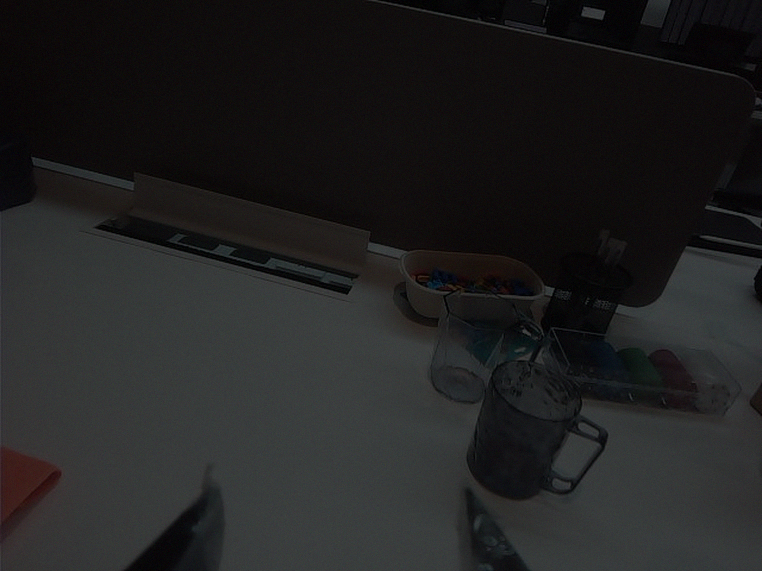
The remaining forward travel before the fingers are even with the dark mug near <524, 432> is 10 inches.
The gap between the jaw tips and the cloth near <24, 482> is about 16 inches.
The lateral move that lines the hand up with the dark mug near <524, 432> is 5 inches right.
